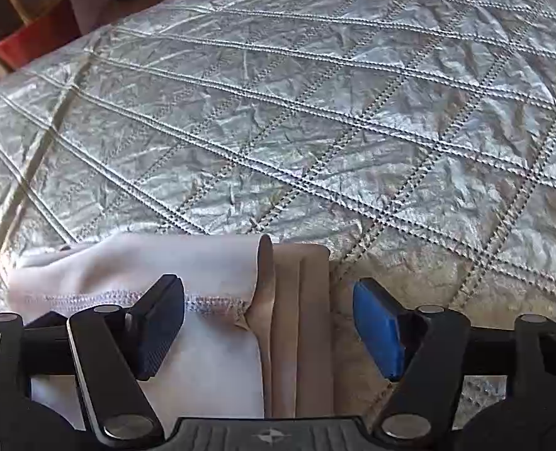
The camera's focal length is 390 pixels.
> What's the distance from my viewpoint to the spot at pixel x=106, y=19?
The depth is 39.8 in.
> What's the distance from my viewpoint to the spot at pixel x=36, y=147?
The depth is 14.6 in.
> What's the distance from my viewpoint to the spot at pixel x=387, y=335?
The depth is 4.4 in.
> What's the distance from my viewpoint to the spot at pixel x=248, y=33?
The depth is 14.5 in.
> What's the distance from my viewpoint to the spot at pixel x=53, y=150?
The depth is 14.1 in.
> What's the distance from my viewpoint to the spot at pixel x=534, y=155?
The depth is 7.5 in.
